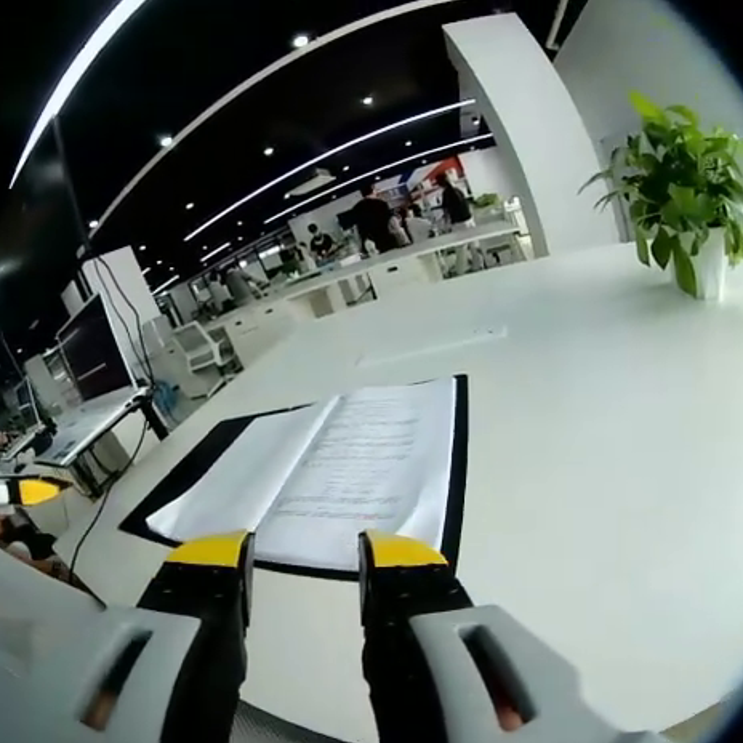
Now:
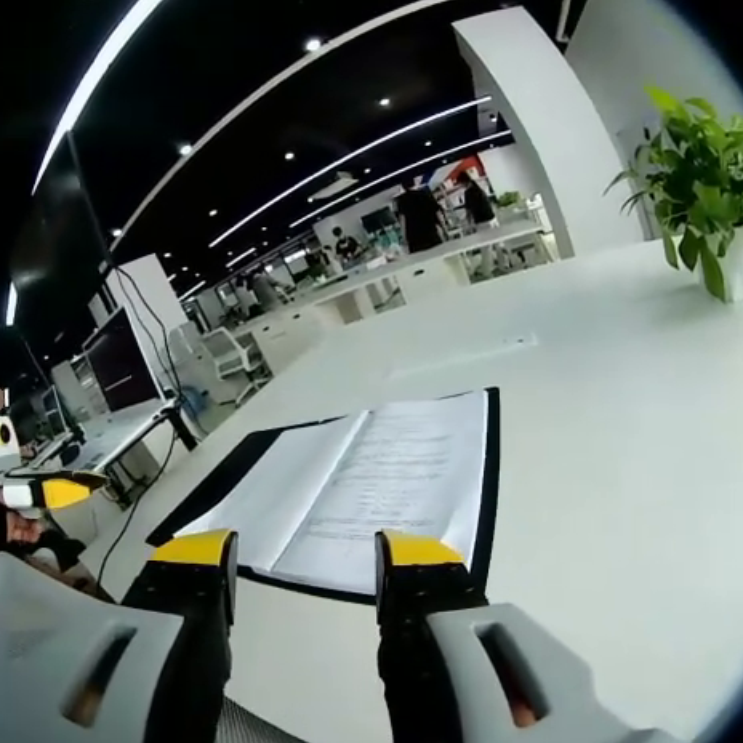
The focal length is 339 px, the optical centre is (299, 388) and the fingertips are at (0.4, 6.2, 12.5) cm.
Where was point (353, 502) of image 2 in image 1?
[322, 481]
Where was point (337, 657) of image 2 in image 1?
[310, 635]
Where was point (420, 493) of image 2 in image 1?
[389, 473]
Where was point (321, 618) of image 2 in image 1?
[292, 597]
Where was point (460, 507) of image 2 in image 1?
[428, 484]
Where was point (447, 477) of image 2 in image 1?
[415, 458]
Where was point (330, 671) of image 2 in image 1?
[304, 648]
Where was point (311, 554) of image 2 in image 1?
[281, 533]
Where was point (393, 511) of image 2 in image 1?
[362, 490]
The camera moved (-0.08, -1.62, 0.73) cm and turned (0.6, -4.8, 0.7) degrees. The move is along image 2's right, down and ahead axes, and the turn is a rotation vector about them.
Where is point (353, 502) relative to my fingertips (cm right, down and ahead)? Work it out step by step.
In image 1: (322, 481)
Lens distortion: too large to triangulate
Estimated depth: about 33.4 cm
Right of the camera: about 5.5 cm
Down from the camera: about 11.8 cm
From the fingertips = (right, down, depth) - fingertips = (5.5, 11.8, 33.4) - (0.4, 6.2, 12.5) = (5.1, 5.6, 20.9) cm
Is that point where the fingertips would close? no
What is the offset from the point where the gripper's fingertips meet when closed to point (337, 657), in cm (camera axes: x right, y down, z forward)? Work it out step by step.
In image 1: (310, 635)
Lens distortion: too large to triangulate
Estimated depth: about 18.9 cm
Right of the camera: about 2.7 cm
Down from the camera: about 19.7 cm
From the fingertips = (right, down, depth) - fingertips = (2.7, 19.7, 18.9) - (0.4, 6.2, 12.5) = (2.3, 13.5, 6.4) cm
Is that point where the fingertips would close? no
